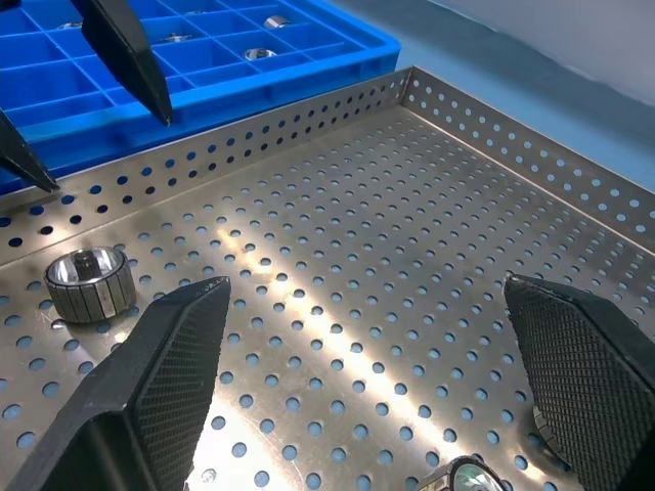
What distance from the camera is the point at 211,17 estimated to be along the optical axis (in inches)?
17.83

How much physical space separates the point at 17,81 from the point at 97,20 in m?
0.183

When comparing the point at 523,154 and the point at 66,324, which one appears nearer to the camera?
the point at 66,324

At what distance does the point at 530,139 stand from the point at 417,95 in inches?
4.76

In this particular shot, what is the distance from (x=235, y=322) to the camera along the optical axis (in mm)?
230

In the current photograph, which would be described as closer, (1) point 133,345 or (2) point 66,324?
(1) point 133,345

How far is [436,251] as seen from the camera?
0.985 feet

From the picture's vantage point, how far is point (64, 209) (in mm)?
241

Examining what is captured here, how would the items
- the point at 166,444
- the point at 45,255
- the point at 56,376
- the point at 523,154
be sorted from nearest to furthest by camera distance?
the point at 166,444
the point at 56,376
the point at 45,255
the point at 523,154

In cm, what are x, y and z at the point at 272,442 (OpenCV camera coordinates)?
(-2.3, 9.3, 19.1)

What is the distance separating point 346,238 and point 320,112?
0.425ft

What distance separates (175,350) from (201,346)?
12 millimetres

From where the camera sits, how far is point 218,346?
93 millimetres

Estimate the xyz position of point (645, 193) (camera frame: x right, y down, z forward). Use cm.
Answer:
(26.3, -4.2, 32.5)

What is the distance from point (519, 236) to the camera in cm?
32.9

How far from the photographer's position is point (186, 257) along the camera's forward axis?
0.847 feet

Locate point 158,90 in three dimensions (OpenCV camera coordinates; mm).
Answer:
(-74, -70, 182)

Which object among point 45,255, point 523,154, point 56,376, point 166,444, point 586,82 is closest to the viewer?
point 166,444

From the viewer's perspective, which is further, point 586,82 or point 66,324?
point 586,82

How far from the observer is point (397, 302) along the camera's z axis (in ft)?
0.855

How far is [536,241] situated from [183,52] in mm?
368

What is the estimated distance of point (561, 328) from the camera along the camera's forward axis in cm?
7.8
